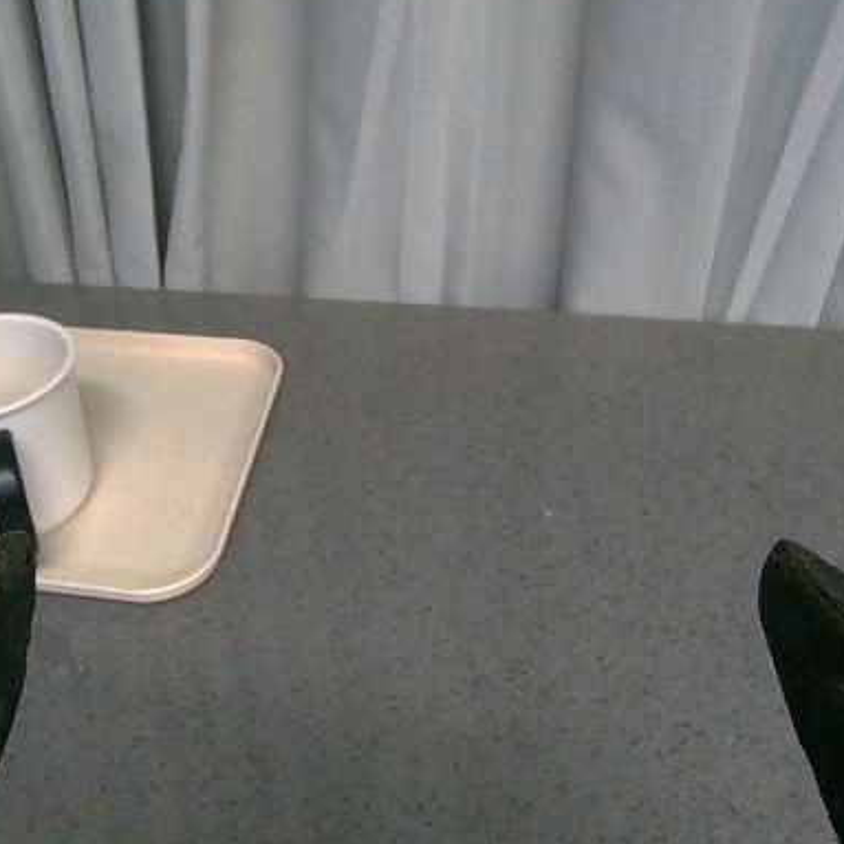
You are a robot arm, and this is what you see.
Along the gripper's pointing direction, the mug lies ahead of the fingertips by 25.6 centimeters.
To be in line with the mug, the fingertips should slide 15.5 centimeters left.
